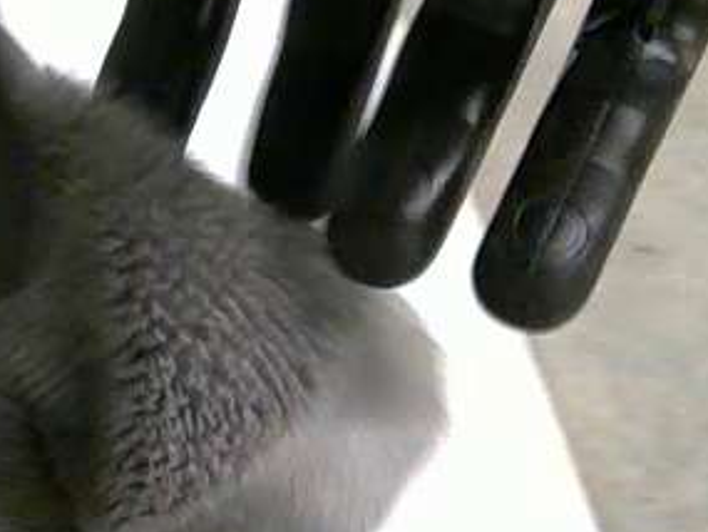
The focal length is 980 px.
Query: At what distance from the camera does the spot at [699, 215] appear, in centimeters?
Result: Around 69.8 centimeters.
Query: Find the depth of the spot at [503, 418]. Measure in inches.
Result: Around 22.7 inches.
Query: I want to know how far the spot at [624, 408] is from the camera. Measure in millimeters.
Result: Around 681 millimeters.
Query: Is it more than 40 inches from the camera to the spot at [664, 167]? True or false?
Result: False.
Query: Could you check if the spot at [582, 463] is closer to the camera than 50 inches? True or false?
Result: True.
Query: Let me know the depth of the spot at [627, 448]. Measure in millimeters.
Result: Around 673 millimeters.
